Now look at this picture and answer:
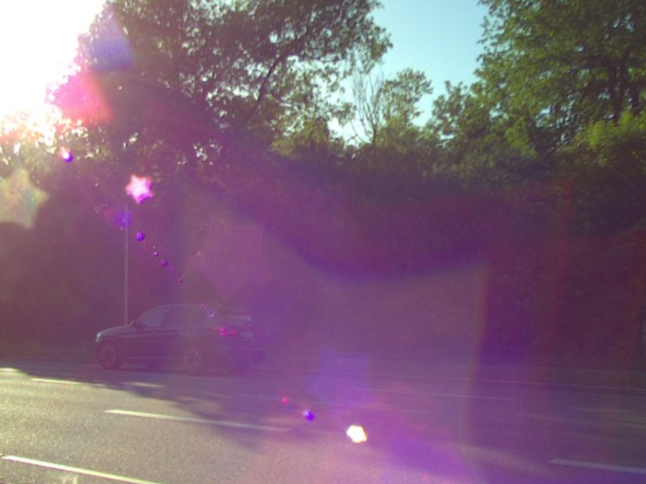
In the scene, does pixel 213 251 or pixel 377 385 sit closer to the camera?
pixel 377 385

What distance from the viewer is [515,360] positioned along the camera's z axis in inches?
981

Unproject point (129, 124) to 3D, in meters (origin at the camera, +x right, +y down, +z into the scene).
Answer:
(-7.09, -4.19, 31.45)

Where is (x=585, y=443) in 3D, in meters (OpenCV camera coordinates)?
(2.80, 2.14, 10.00)

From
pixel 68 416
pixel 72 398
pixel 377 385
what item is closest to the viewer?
pixel 68 416

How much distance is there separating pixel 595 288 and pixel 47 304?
21441 mm

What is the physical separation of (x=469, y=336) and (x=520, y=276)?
7.82 ft

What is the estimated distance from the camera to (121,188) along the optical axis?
121 feet

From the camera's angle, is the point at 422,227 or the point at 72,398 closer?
the point at 72,398

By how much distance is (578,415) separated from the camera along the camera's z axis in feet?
42.7

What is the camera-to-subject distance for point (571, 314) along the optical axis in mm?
24450

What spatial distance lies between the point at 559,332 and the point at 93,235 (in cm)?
1830

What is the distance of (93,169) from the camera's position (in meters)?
35.6

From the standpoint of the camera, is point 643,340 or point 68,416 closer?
point 68,416

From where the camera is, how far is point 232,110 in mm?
35635

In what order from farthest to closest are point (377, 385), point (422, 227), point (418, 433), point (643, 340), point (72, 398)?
1. point (422, 227)
2. point (643, 340)
3. point (377, 385)
4. point (72, 398)
5. point (418, 433)

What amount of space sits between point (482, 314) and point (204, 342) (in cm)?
963

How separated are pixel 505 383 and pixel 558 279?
6.07 meters

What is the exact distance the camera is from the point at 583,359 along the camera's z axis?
24198 millimetres

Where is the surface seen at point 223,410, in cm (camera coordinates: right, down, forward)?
(-145, 235, 1243)

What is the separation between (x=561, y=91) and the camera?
3987 cm

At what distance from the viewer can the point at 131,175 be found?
33.3 metres

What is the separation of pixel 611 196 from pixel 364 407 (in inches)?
735
